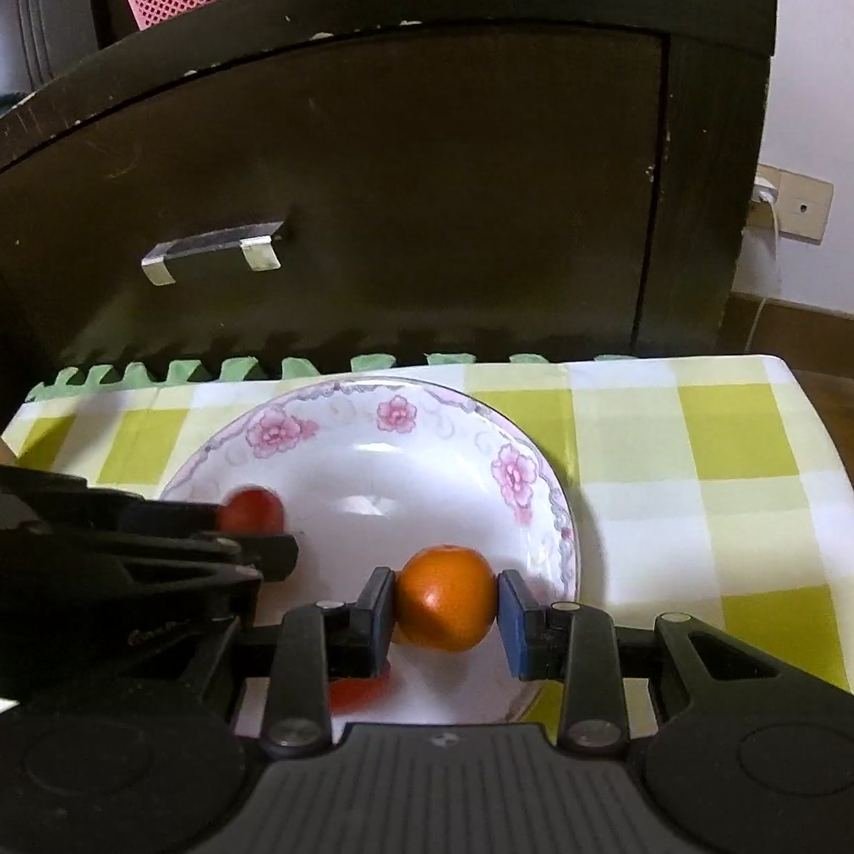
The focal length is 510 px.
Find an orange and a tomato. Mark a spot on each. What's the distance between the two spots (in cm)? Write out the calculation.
Orange: at (445, 591), depth ≈ 13.2 cm
Tomato: at (251, 511), depth ≈ 19.3 cm
Offset across the image ≈ 7.9 cm
Depth offset = 19.3 − 13.2 = 6.1 cm
Straight-line distance = √(offset across the image² + depth offset²) = √(7.9² + 6.1²) = 10.0 cm
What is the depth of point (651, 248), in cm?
21.6
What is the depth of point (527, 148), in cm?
19.0
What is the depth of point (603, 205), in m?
0.21
